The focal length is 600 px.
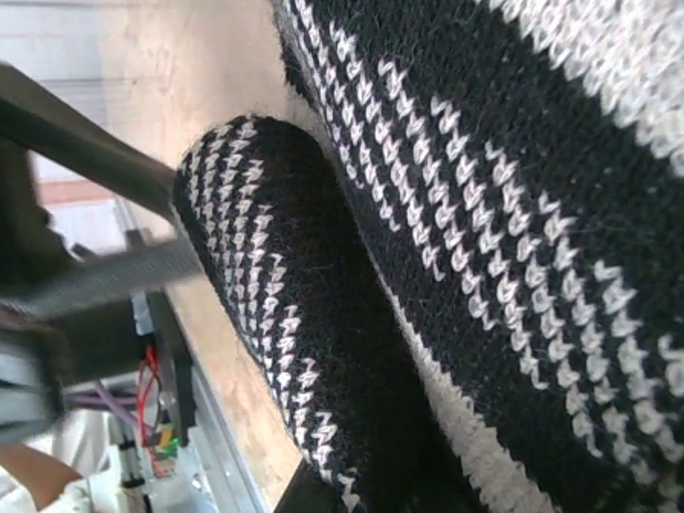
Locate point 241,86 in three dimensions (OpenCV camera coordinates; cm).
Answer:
(-2.7, -4.7, 16.5)

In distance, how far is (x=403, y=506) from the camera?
0.221 feet

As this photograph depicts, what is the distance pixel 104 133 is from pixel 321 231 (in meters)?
0.086

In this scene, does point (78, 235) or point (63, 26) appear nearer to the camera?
point (63, 26)

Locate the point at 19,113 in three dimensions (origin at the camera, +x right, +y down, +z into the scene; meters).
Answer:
(-0.072, -0.032, 0.135)

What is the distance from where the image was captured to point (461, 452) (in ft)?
0.244

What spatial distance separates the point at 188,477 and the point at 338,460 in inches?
13.36

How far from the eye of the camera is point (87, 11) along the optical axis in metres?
0.601

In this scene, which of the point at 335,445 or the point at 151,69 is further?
the point at 151,69

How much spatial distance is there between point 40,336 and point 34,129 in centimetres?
7.5

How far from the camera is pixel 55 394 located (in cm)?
8.1

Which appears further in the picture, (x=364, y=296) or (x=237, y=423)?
(x=237, y=423)

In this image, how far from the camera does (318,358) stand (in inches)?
2.92

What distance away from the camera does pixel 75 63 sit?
2.024 ft

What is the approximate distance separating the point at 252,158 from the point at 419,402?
0.041 meters

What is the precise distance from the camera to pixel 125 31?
0.370m

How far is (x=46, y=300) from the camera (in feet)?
0.479
